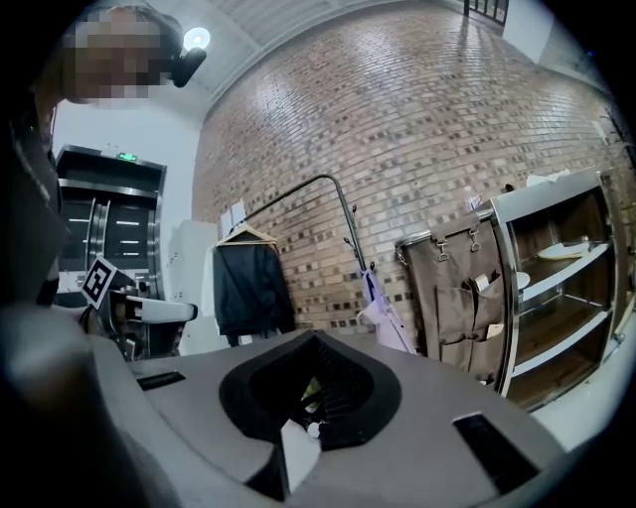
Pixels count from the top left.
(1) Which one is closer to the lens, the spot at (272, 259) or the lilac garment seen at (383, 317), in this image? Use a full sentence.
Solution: Of the two, the spot at (272, 259) and the lilac garment seen at (383, 317), the one nearest the camera is the lilac garment seen at (383, 317).
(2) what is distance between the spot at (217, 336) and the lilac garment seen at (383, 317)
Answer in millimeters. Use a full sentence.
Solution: In the real scene, the spot at (217, 336) and the lilac garment seen at (383, 317) are separated by 1609 mm, point to point.
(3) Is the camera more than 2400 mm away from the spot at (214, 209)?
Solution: no
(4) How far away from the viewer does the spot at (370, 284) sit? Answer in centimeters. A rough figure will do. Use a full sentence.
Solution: Seen from the camera, the spot at (370, 284) lies at a depth of 61 cm.
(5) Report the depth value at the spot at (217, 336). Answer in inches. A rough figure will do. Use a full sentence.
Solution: The estimated depth of the spot at (217, 336) from the camera is 50 in.
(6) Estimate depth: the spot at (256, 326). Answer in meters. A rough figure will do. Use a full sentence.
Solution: The depth of the spot at (256, 326) is 0.93 m.
